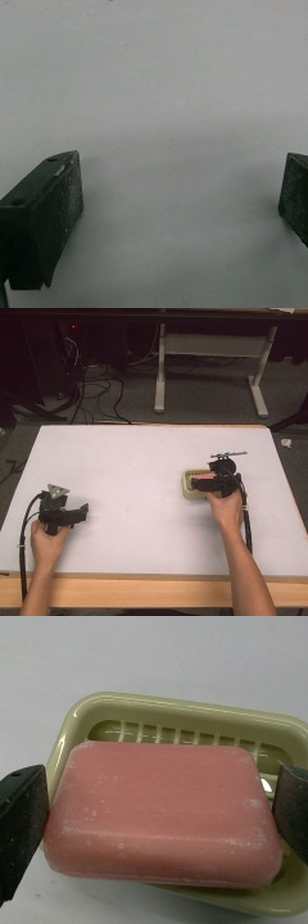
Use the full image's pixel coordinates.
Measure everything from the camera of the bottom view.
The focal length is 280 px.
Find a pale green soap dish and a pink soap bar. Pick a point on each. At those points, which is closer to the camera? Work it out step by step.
Pale green soap dish: at (186, 706), depth ≈ 13.4 cm
Pink soap bar: at (163, 811), depth ≈ 8.0 cm
Compare the depths: 8.0 < 13.4
Answer: pink soap bar
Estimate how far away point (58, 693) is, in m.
0.19
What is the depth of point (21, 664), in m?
0.20
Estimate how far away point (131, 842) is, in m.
0.07
